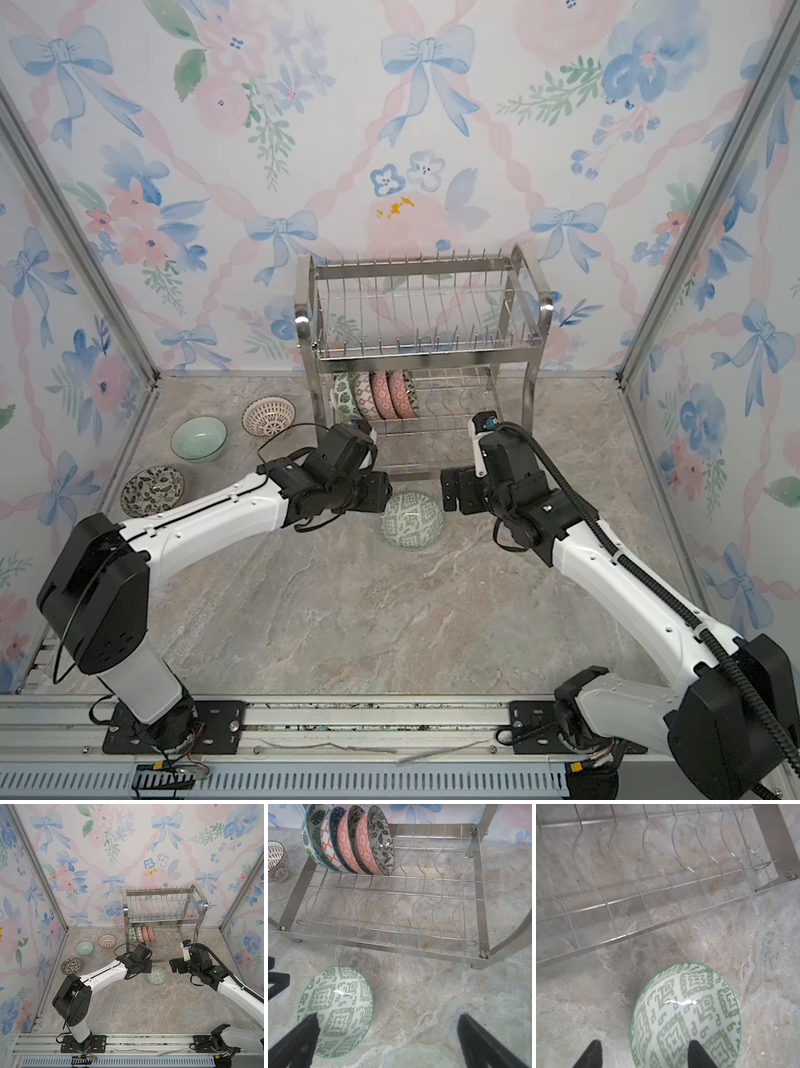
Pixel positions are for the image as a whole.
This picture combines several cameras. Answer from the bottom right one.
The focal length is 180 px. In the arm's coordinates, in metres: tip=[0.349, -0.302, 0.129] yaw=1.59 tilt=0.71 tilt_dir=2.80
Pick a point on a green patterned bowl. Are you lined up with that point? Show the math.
Green patterned bowl: pixel (686, 1018)
Spot straight below the gripper: (614, 1014)
Gap right in the picture ≈ 0.086 m
Gap up in the picture ≈ -0.009 m
Picture right, in the arm's axes = (cos(yaw), sin(yaw)) = (cos(1.59), sin(1.59)) = (-0.019, 1.000)
Picture up, in the arm's axes = (-sin(yaw), cos(yaw)) = (-1.000, -0.019)
Move = gap right × picture right + gap up × picture up = 0.086 × (-0.019, 1.000) + (-0.009) × (-1.000, -0.019) = (0.007, 0.086) m
Target = tip + move = (0.349, -0.302) + (0.007, 0.086) = (0.356, -0.216) m
Length of the move = √(0.007² + 0.086²) = 0.086 m
Lined up (within 0.02 m)? 0.086 ≥ 0.02, so no
